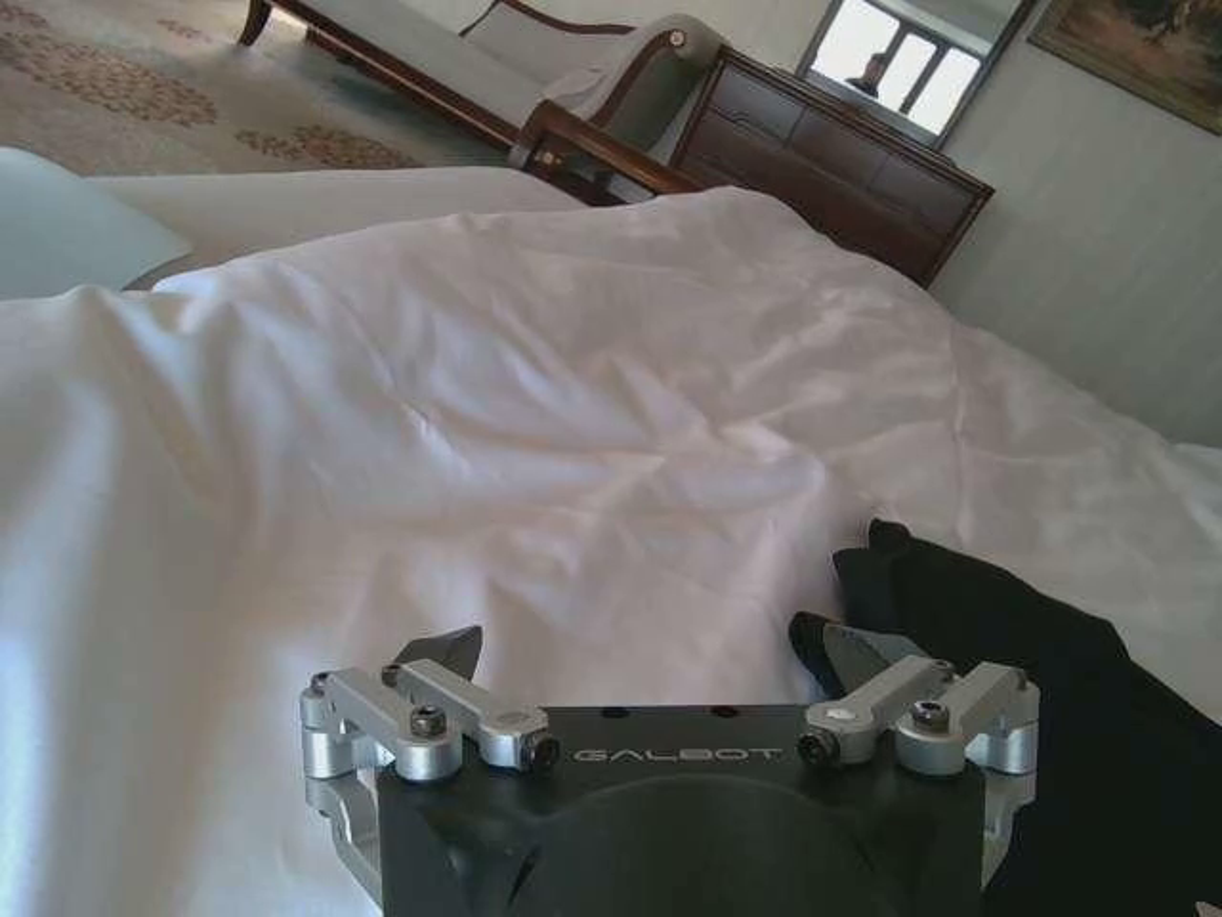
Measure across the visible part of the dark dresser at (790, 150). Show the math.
True size ≈ 111.6 cm
Opposite edges: (696, 107), (965, 230)
Size in the image = √((965 - 696)² + (230 - 107)²) = 296 px
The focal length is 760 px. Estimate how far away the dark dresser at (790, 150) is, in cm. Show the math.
Distance = focal length · true size / size in the image = 760 · 111.6 / 296 = 286.5 cm
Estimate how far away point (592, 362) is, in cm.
50.2
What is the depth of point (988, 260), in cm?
316.5
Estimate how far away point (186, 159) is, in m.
2.018
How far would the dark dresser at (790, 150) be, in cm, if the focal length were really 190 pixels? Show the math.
Distance = focal length · true size / size in the image = 190 · 111.6 / 296 = 71.6 cm
